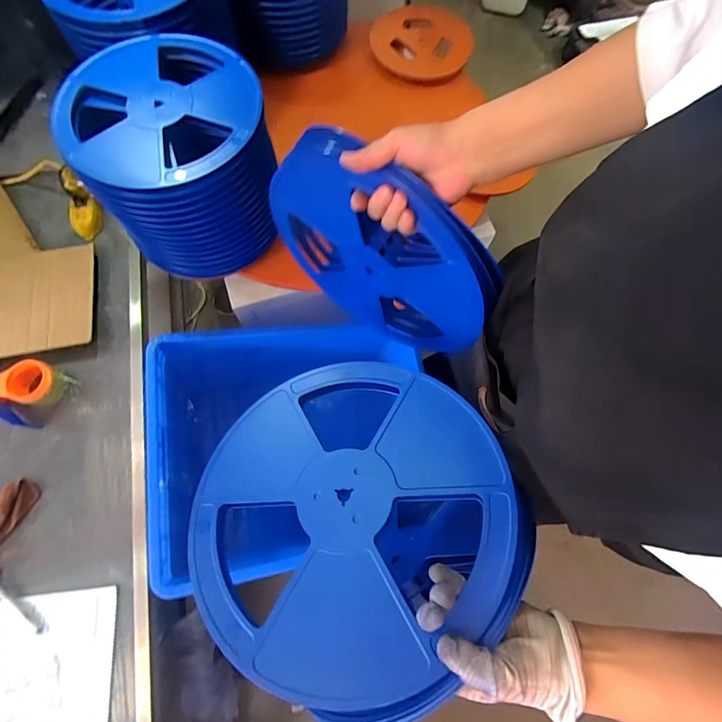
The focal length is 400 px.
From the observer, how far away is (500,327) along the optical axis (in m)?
0.463

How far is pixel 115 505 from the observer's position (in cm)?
76.6

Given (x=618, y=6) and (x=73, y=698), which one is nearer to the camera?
(x=73, y=698)

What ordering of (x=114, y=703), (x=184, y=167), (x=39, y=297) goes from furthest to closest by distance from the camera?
(x=39, y=297)
(x=114, y=703)
(x=184, y=167)

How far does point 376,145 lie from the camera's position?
365 mm

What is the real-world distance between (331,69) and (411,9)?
1.036 feet

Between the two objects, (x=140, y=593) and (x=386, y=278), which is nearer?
(x=386, y=278)

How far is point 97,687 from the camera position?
661 mm

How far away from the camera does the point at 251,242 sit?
81.1 centimetres

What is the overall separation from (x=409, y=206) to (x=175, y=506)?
891 mm

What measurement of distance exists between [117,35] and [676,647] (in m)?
1.171

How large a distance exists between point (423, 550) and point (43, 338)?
85.4 centimetres

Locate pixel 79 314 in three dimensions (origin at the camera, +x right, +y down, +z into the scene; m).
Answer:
(-0.596, -0.098, 0.839)

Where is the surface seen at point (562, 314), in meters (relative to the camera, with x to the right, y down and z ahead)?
(0.134, -0.031, 0.264)

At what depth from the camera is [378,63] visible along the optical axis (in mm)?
1068

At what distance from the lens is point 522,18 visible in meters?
1.905

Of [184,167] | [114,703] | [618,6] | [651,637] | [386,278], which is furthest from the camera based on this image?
[618,6]

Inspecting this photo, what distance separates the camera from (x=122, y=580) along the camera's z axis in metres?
0.714

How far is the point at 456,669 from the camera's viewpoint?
308 mm

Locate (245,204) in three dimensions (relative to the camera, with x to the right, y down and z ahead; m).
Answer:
(-0.212, -0.287, 0.724)

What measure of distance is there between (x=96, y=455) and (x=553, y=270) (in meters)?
0.890

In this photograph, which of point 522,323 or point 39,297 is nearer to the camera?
point 522,323

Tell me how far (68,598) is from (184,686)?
390 millimetres
